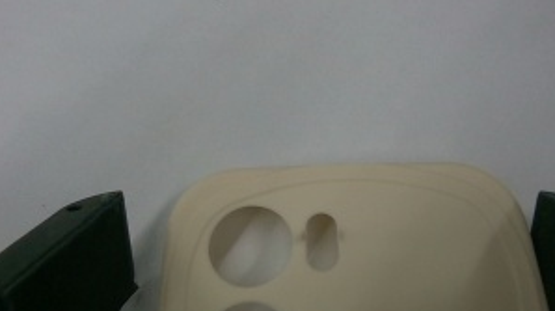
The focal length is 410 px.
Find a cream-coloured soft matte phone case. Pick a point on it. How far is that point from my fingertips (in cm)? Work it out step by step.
Where the fingertips would meet: pixel (328, 202), depth: about 11.4 cm
Cream-coloured soft matte phone case: pixel (352, 291), depth: about 8.8 cm
Ahead = object depth - fingertip depth = 8.8 - 11.4 = -2.6 cm
Right of the fingertips: about 0.3 cm
Down from the fingertips: about 1.8 cm
Total distance = sqrt(ahead^2 + right^2 + down^2) = sqrt((-2.6)^2 + 0.3^2 + 1.8^2) = 3.2 cm
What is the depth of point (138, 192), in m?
0.109
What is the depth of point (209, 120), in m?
0.117
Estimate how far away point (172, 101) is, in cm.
12.0
